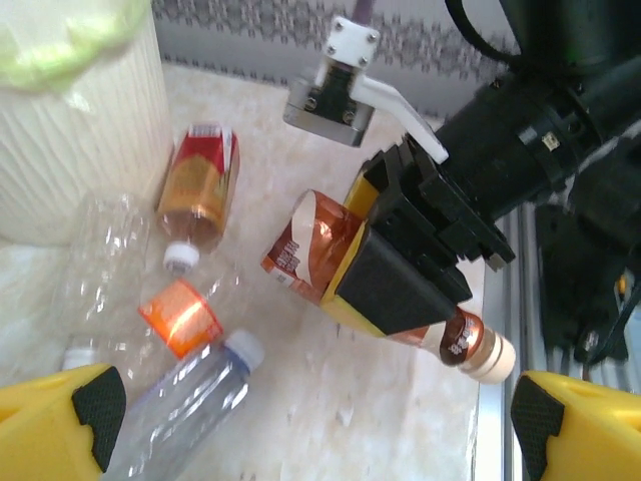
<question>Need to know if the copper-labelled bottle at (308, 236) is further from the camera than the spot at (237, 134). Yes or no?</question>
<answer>No.</answer>
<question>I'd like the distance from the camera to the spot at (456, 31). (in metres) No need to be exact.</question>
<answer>0.57</answer>
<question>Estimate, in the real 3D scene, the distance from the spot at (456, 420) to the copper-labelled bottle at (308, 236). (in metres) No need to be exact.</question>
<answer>0.21</answer>
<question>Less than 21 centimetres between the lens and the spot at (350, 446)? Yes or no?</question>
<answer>No.</answer>
